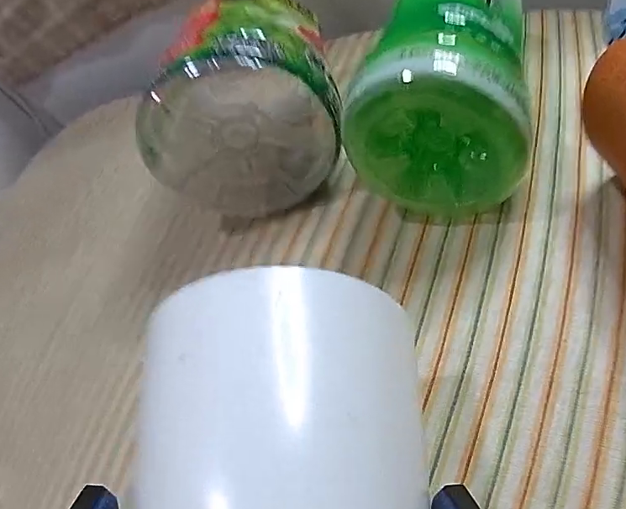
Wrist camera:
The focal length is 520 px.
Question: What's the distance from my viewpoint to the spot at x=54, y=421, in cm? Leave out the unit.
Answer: 22

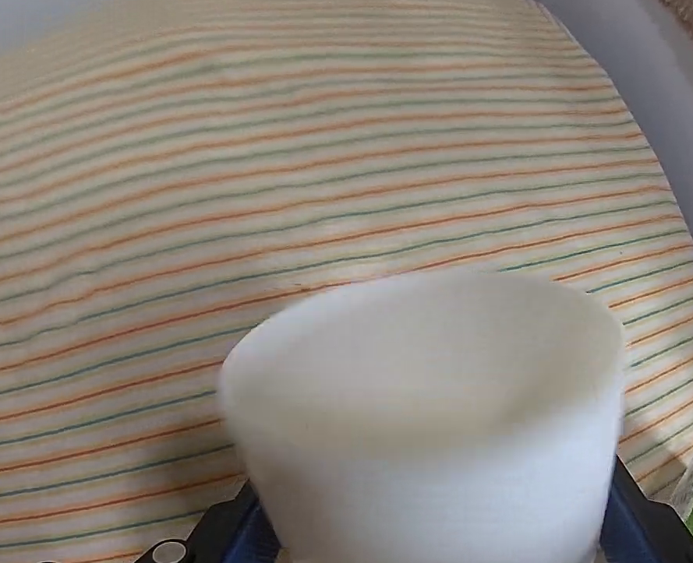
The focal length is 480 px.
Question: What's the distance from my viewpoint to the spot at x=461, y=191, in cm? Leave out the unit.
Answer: 20

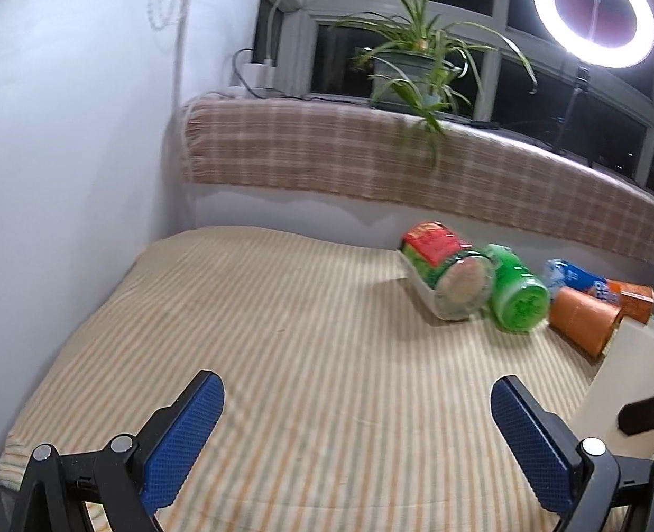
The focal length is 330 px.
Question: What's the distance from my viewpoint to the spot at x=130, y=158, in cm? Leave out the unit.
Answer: 38

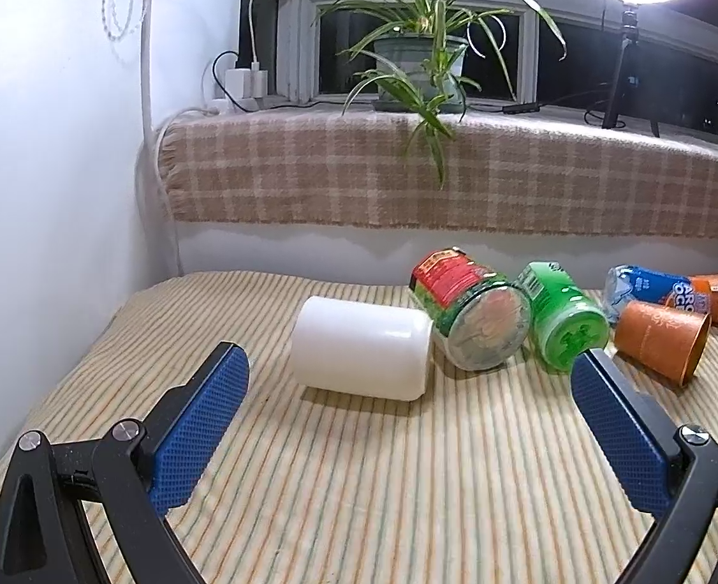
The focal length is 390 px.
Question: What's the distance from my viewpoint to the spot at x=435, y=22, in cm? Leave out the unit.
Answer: 37

